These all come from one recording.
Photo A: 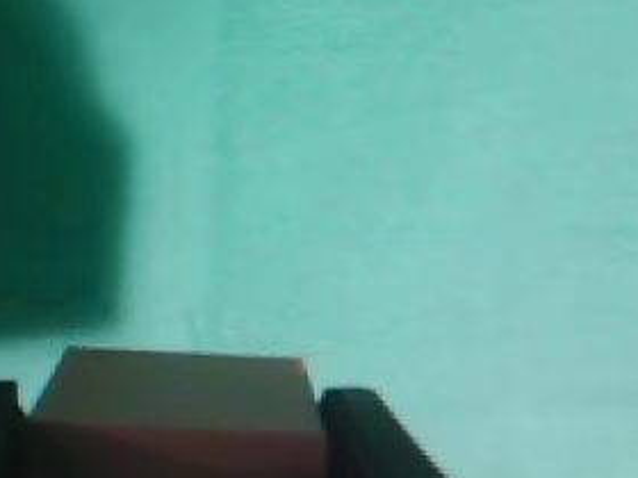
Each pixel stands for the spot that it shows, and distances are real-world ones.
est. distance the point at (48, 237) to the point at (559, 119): 83mm.
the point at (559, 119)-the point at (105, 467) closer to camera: The point at (105, 467).
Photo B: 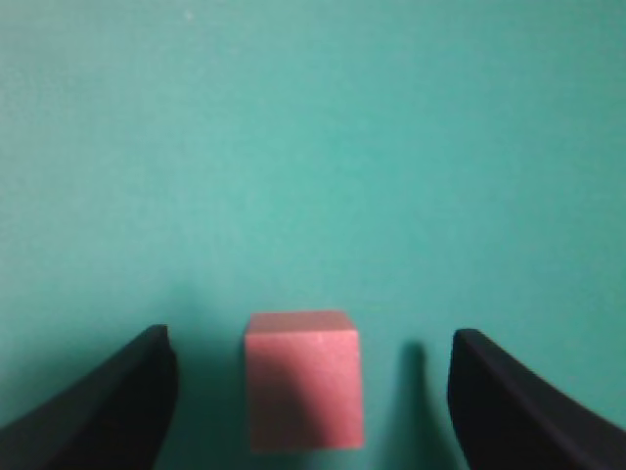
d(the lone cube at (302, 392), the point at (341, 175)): 66mm.
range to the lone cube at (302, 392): 125mm.
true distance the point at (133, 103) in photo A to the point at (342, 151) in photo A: 34mm.
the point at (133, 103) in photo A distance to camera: 166mm.
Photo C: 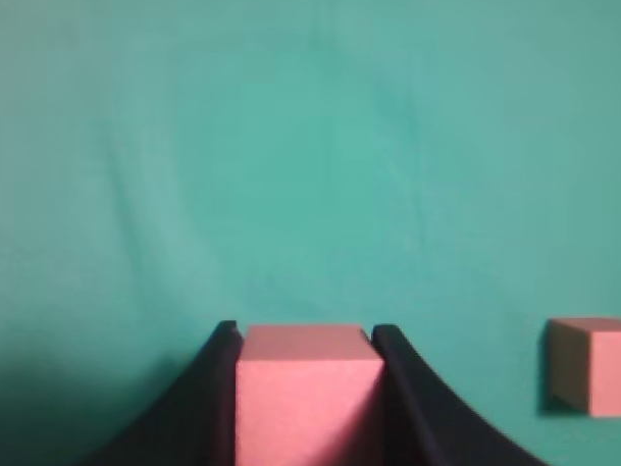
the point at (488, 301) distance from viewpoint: 206mm.
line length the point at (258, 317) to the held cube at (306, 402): 103mm.
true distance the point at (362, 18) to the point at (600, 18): 97mm.
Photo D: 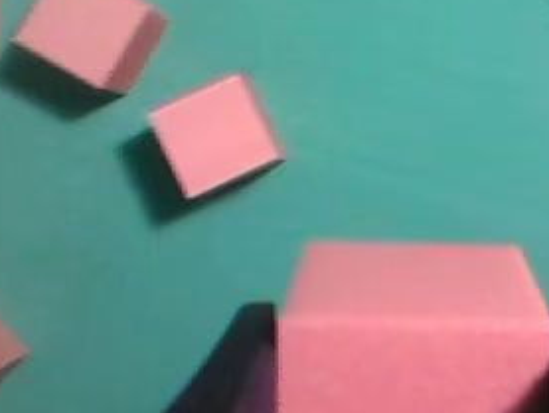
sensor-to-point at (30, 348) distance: 342mm.
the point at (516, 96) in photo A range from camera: 183mm.
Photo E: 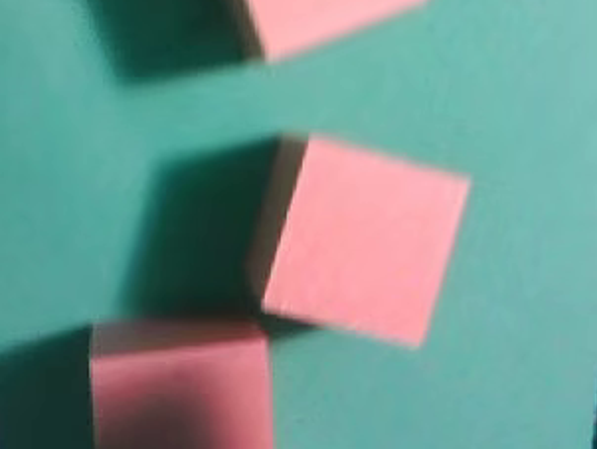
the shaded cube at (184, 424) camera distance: 180mm.
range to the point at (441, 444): 219mm.
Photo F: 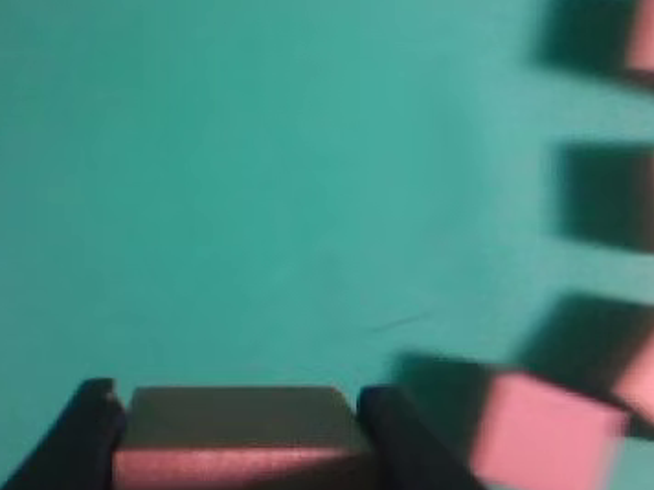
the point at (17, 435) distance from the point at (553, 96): 202mm.
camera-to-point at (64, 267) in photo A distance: 168mm.
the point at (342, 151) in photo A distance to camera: 177mm.
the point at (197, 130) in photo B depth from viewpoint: 151mm.
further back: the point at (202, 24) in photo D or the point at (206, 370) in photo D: The point at (202, 24) in photo D.
